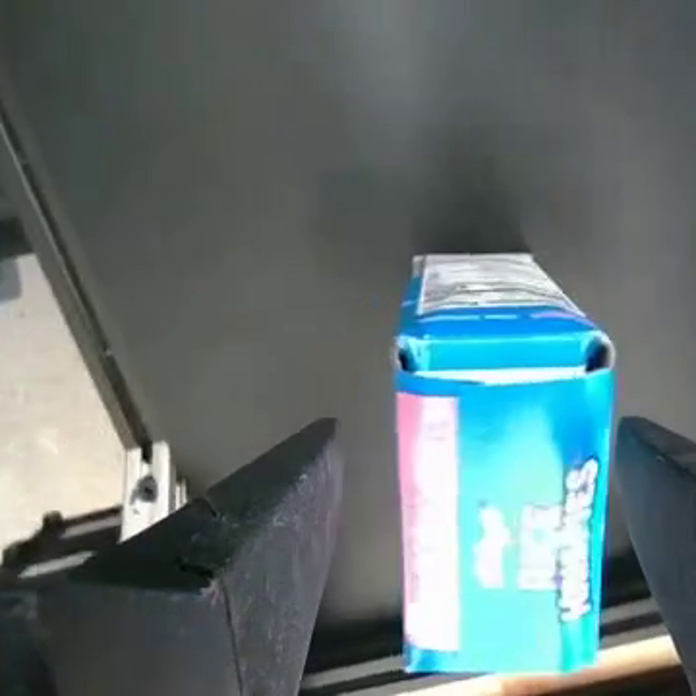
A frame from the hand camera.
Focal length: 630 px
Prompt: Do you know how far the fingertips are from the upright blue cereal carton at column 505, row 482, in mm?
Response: 9 mm.

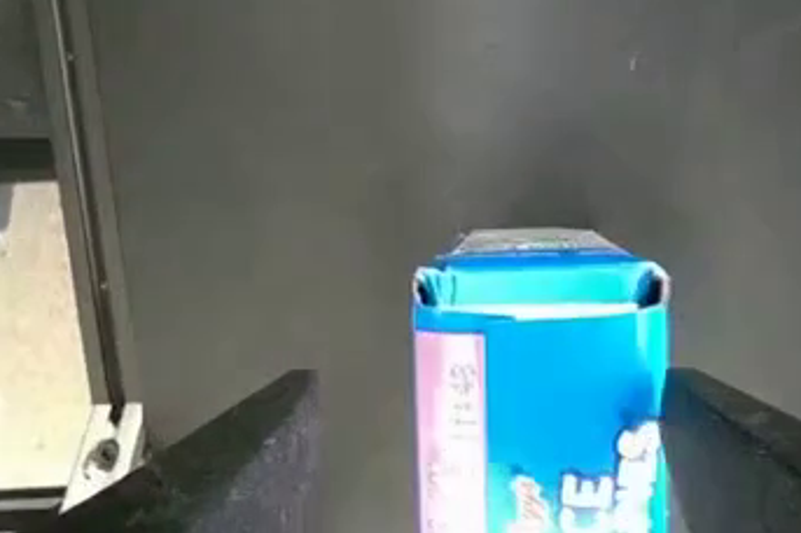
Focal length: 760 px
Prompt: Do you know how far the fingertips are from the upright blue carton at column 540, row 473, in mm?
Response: 12 mm.

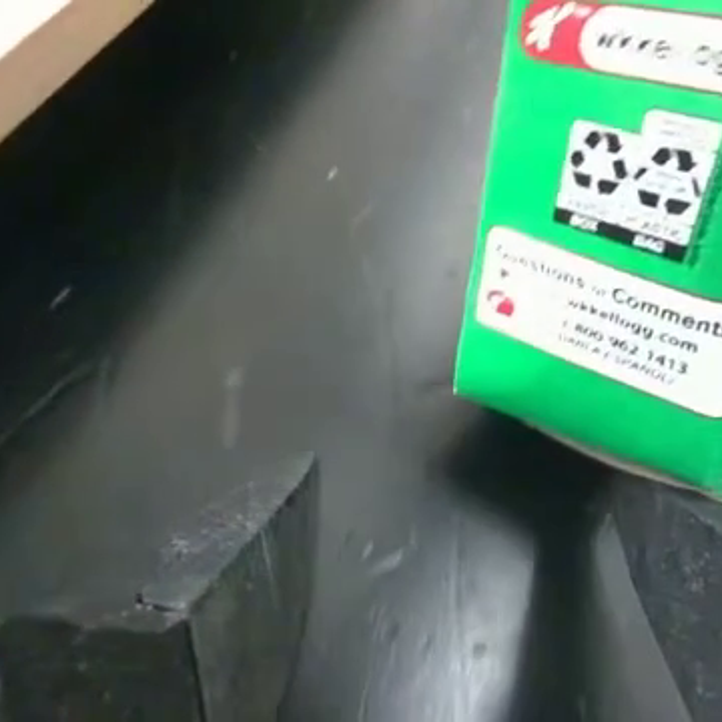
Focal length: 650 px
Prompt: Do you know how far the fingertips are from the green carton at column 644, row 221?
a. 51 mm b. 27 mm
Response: a.

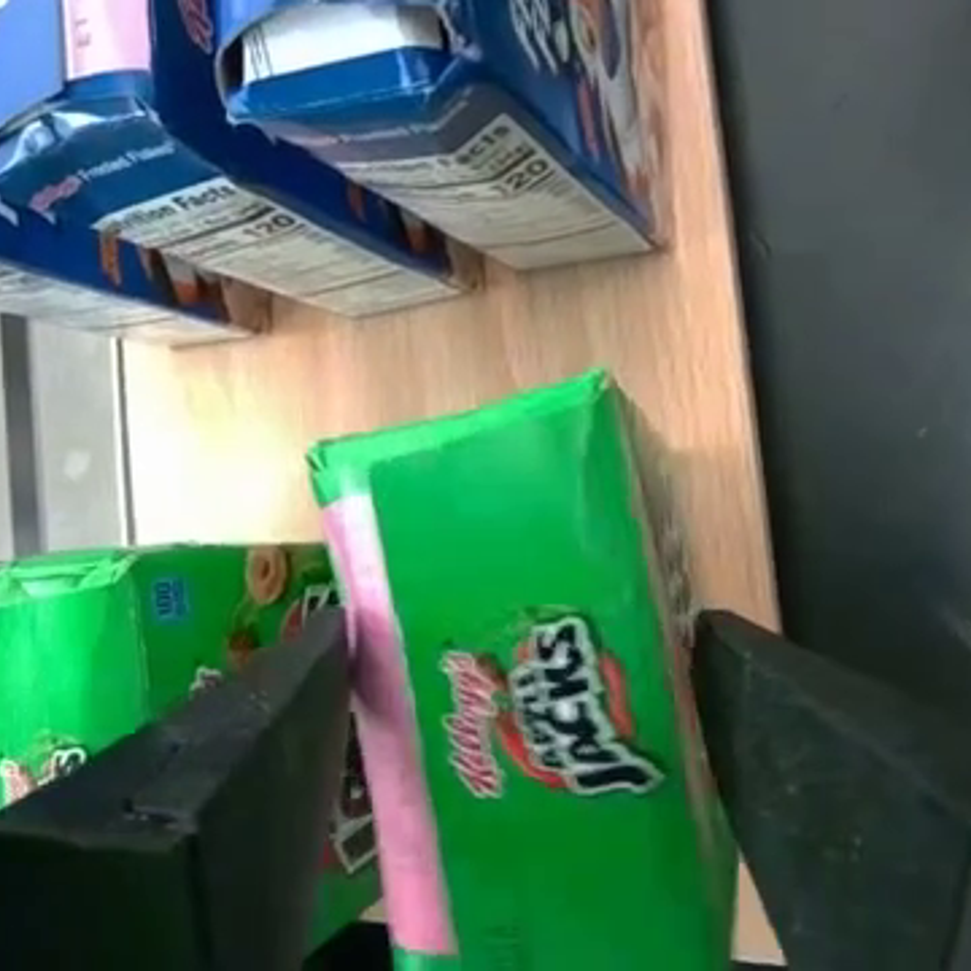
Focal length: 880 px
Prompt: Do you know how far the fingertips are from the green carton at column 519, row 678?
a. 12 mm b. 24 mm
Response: a.

